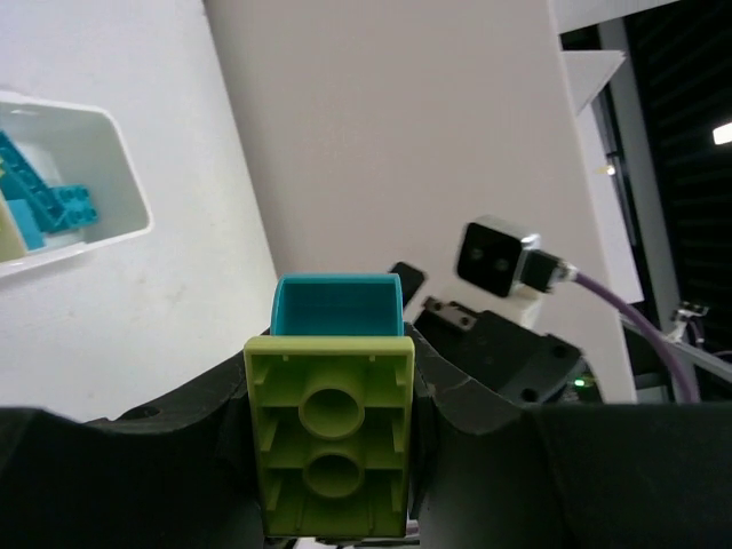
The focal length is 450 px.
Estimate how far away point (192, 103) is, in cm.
61.4
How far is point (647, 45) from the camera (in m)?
3.267
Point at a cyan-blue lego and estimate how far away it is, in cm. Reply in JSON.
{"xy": [313, 303], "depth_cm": 12.1}
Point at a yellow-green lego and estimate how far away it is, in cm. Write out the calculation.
Position in the image: (328, 397)
Opposite edges: (254, 436), (408, 436)
Size in pixels = 408 - 254 = 154 px
Physical size ≈ 3.1 cm
Distance from the camera = focal length × physical size / size in pixels = 450 × 3.1 / 154 = 9.1 cm
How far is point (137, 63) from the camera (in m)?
0.502
